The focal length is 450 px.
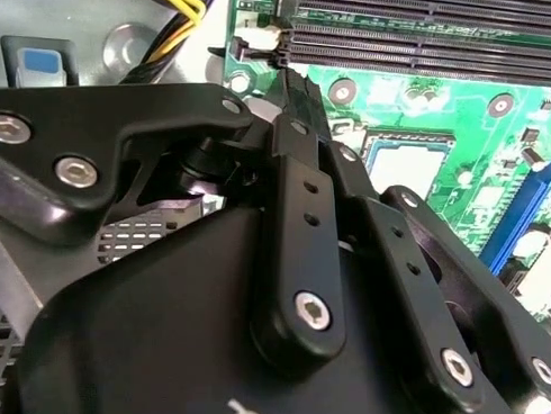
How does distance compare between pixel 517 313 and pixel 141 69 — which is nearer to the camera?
pixel 517 313

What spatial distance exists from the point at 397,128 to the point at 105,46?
0.421 ft

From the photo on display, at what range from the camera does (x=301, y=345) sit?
0.208ft

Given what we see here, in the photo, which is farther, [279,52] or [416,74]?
[416,74]

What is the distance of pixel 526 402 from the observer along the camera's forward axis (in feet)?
0.283

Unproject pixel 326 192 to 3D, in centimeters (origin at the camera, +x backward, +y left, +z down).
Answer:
(-10.3, -1.2, -0.3)

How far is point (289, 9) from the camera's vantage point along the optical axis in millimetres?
138

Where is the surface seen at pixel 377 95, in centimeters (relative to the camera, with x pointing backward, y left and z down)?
(-18.9, -4.3, -4.7)

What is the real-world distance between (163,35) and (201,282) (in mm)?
105

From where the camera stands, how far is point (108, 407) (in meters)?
0.050

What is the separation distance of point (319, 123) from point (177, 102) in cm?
5.6

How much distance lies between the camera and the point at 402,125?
7.89 inches

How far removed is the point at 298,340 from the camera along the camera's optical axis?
6.3 cm

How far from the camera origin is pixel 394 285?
0.086m

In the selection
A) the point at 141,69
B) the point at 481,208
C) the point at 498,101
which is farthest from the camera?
the point at 481,208

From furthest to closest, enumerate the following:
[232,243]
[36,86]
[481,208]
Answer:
[481,208] → [36,86] → [232,243]

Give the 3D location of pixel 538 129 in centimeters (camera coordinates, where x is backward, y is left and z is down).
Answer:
(-21.3, -12.4, -3.7)

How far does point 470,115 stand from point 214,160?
0.140 metres

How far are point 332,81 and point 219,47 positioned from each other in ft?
0.155

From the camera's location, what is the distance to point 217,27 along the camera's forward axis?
6.61 inches

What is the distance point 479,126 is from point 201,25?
0.133m

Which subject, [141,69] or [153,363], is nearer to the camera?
[153,363]

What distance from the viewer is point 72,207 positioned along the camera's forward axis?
6.6cm
